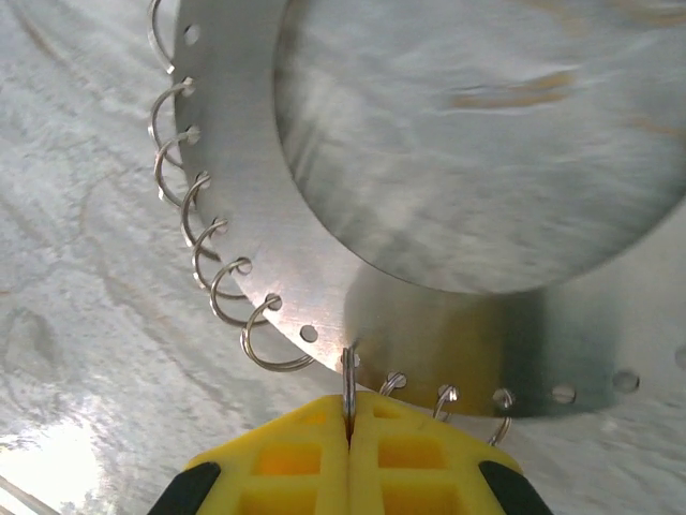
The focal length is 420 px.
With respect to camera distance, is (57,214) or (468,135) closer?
(468,135)

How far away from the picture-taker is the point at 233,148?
106mm

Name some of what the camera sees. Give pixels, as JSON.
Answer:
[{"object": "keyring", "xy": [247, 182]}]

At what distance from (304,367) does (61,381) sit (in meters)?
0.103

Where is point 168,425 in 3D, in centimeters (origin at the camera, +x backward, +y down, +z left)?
(-14.0, 5.6, 5.9)

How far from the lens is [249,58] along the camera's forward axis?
0.330 ft

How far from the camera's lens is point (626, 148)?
81 millimetres

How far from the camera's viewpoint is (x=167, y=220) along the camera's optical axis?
12.2cm

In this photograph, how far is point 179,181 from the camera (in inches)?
4.66

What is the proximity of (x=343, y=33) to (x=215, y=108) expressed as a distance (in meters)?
0.036

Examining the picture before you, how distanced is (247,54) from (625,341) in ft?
0.348

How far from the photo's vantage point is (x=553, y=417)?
9.2 cm

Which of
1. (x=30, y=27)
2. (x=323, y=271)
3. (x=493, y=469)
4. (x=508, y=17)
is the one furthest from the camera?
(x=30, y=27)

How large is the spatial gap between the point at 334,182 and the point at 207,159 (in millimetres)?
34

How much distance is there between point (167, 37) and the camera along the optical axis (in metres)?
0.110

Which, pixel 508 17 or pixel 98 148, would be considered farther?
pixel 98 148

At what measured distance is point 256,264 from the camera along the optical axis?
0.360ft

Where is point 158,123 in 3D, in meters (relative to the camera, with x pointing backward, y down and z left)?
(-0.117, -0.038, 0.052)
